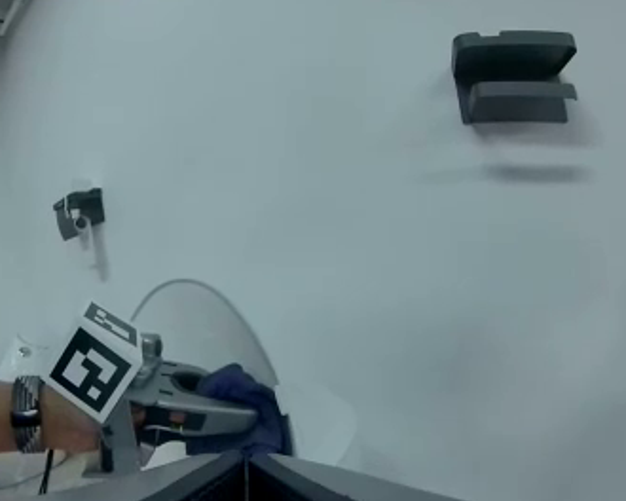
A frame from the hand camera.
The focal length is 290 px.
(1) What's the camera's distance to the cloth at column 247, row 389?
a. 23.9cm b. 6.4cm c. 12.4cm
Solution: a
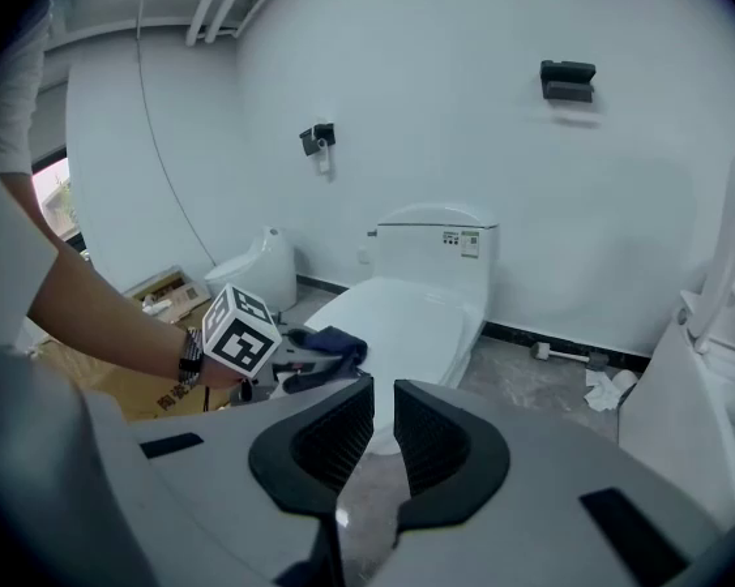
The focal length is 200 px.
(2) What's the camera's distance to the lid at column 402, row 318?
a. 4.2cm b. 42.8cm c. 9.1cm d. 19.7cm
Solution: b
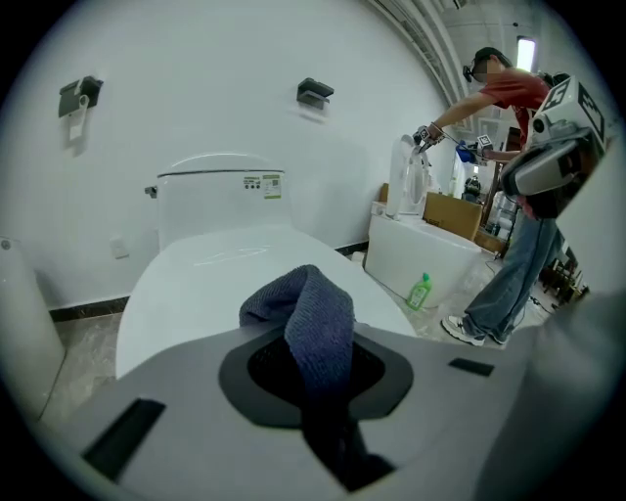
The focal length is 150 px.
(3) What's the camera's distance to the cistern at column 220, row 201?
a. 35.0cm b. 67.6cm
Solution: a
